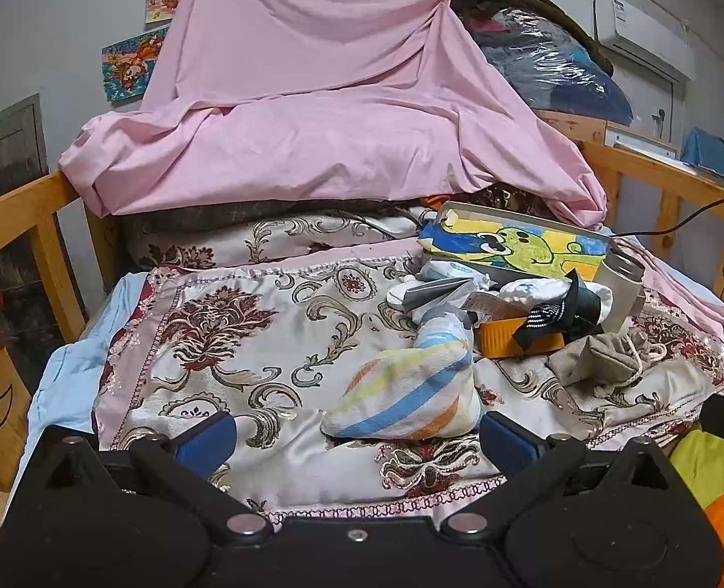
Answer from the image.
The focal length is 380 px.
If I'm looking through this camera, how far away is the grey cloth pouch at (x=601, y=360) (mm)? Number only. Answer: 313
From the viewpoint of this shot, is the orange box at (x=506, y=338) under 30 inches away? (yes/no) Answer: Yes.
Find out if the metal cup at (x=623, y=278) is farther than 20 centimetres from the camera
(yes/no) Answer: Yes.
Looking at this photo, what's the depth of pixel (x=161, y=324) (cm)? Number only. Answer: 45.0
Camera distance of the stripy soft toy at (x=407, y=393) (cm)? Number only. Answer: 23.9
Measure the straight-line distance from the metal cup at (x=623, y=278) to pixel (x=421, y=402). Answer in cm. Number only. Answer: 34.4
